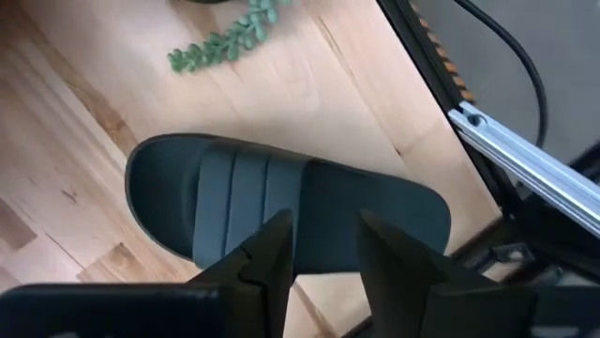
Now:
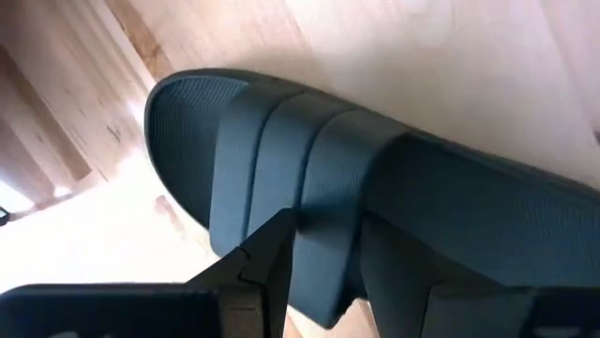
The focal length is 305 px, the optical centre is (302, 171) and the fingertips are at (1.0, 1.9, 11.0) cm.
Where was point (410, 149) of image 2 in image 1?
[314, 170]
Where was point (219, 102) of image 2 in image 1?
[187, 156]
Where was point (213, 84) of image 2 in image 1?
[182, 143]
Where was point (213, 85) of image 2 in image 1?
[182, 144]
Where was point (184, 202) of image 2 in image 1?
[158, 236]
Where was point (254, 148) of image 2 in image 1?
[229, 184]
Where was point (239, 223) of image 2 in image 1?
[218, 242]
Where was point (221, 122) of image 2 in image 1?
[198, 169]
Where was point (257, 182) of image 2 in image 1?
[232, 209]
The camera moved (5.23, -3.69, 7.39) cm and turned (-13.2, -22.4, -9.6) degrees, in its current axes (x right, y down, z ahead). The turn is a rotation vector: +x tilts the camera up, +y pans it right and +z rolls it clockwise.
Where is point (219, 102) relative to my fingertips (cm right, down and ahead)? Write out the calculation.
Same point in image 1: (187, 156)
Lens distortion: small
Without the rotation = (187, 156) rotated by (13.2, 22.4, 9.6) degrees = (319, 77)
Parallax in x = 319 - 219 = 100 px
Pixels from centre = 319 - 302 = 17 px
Depth = (focal length × move right - pixels from centre × move ahead) / parallax = (305 × 5.23 - 17 × 7.39) / 100 = (1595.15 - 125.63) / 100 = 1469.52 / 100 = 14.7 cm
Right of the camera = (x - centre x) × depth / focal length = (219 - 302) × 14.7 / 305 = -4.0 cm
Down from the camera = (y - centre y) × depth / focal length = (102 - 171) × 14.7 / 305 = -3.3 cm
From the fingertips = (right, down, depth) - fingertips = (-4.0, -3.3, 14.7) - (1.0, 1.9, 11.0) = (-5.0, -5.2, 3.7) cm
Between the fingers? no
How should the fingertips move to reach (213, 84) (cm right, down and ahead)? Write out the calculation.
Same point in image 1: (182, 143)
Lens distortion: small
Without the rotation = (182, 143) rotated by (13.2, 22.4, 9.6) degrees = (316, 63)
Parallax in x = 316 - 213 = 103 px
Pixels from centre = 316 - 302 = 14 px
Depth = (focal length × move right - pixels from centre × move ahead) / parallax = (305 × 5.23 - 14 × 7.39) / 103 = (1595.15 - 103.46) / 103 = 1491.69 / 103 = 14.5 cm
Right of the camera = (x - centre x) × depth / focal length = (213 - 302) × 14.5 / 305 = -4.2 cm
Down from the camera = (y - centre y) × depth / focal length = (84 - 171) × 14.5 / 305 = -4.1 cm
From the fingertips = (right, down, depth) - fingertips = (-4.2, -4.1, 14.5) - (1.0, 1.9, 11.0) = (-5.2, -6.0, 3.5) cm
Between the fingers? no
